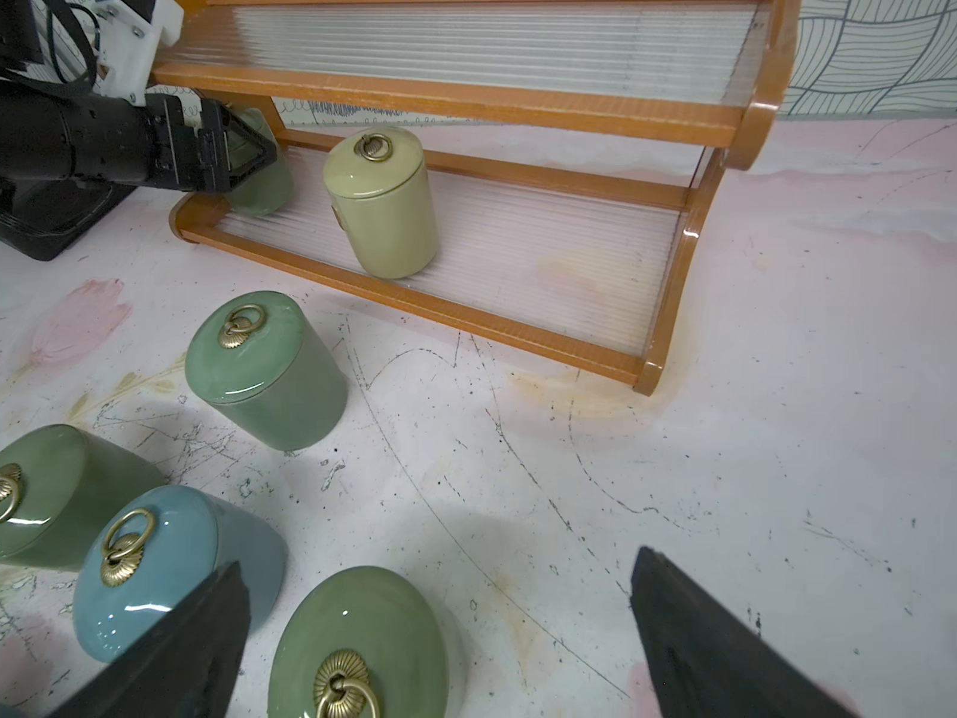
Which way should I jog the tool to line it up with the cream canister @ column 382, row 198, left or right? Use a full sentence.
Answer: Aligning the TCP with the cream canister @ column 382, row 198 requires a shift to the left.
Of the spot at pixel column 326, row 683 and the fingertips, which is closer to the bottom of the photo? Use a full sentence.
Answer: The spot at pixel column 326, row 683 is closer to the bottom edge than the fingertips.
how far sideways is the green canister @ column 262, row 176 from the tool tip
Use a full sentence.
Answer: The left/right gap between the gripper fingers and the green canister @ column 262, row 176 measures 18.0 cm to the left.
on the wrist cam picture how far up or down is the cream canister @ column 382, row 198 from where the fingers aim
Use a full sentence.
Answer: Seen from the wrist camera, the cream canister @ column 382, row 198 sits off the gripper axis vertically, at 5.0 cm up.
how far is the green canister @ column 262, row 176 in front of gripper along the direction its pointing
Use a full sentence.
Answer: Measured along the approach axis, the fingertips are short of the green canister @ column 262, row 176 by 37.5 cm.
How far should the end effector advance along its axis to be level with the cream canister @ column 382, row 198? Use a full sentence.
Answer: The forward distance from the fingertips along the gripper's axis to the cream canister @ column 382, row 198 is 24.2 cm.
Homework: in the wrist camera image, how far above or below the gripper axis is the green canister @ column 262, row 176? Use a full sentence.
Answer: In the end effector frame, the vertical misalignment between the approach axis and the green canister @ column 262, row 176 is 5.4 cm up.
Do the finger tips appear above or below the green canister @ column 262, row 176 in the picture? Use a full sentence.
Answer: The finger tips appear below the green canister @ column 262, row 176 in the picture.
